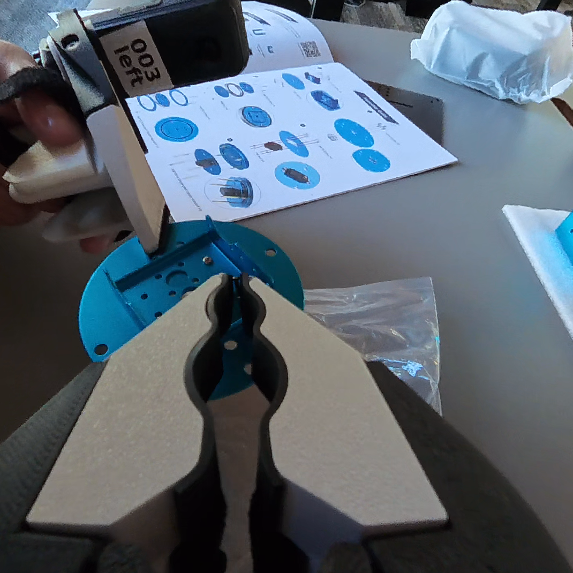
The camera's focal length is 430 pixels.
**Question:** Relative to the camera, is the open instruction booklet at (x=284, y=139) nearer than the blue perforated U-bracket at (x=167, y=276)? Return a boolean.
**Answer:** false

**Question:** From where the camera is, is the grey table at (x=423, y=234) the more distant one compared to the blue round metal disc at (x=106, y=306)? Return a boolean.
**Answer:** true

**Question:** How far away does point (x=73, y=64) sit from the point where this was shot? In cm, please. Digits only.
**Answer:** 18.7

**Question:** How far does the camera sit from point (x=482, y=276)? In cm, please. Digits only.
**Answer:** 34.5

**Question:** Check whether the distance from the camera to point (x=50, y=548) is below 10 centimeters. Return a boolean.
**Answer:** true

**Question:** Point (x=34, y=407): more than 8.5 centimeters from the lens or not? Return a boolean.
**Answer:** true

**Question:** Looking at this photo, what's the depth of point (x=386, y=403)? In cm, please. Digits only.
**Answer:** 8.6

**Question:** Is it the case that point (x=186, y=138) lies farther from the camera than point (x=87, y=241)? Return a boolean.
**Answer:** true

